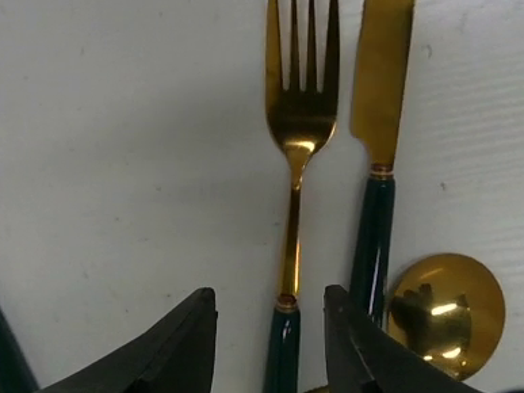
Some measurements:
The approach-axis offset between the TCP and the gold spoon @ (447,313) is 0.016 m.
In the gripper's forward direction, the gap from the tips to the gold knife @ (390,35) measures 0.069 m.
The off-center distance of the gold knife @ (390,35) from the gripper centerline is 0.037 m to the right.
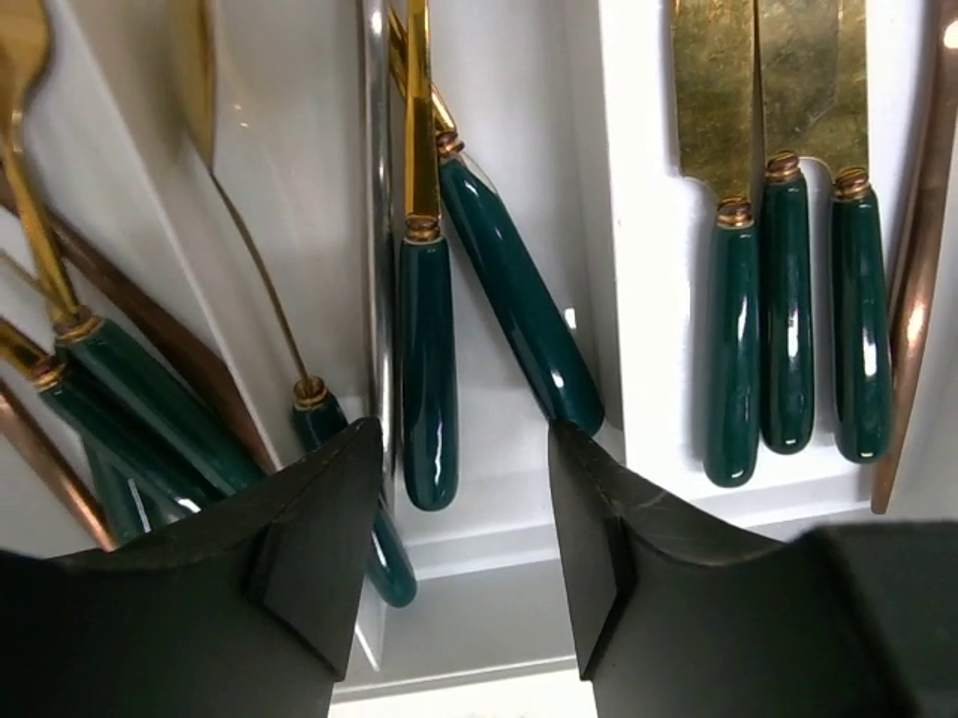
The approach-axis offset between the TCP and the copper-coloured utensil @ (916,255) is 0.029 m.
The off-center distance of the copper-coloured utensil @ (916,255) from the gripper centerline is 0.112 m to the right.
